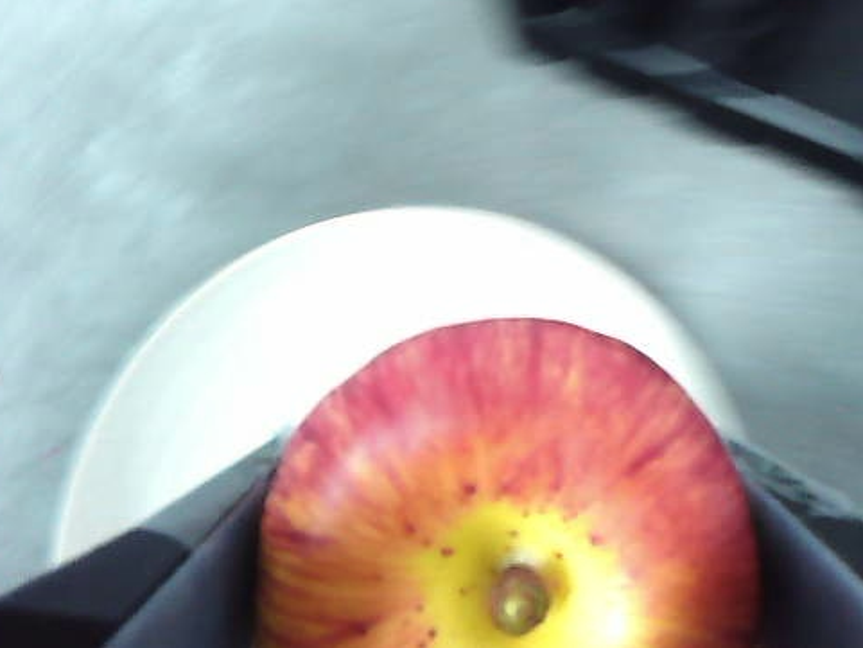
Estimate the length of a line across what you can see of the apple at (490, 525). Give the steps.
Real span: about 6.4 cm
Edge pixels: (262, 525), (750, 525)
Apparent span = 750 - 262 = 488 px
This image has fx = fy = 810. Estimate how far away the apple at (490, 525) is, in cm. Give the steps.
Depth = focal length * real span / apparent span = 810 * 6.4 / 488 = 10.6 cm
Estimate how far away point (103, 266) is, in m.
0.314
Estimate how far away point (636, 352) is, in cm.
11.4
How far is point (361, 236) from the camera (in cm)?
28.5
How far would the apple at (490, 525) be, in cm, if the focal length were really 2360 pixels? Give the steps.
Depth = focal length * real span / apparent span = 2360 * 6.4 / 488 = 31.0 cm
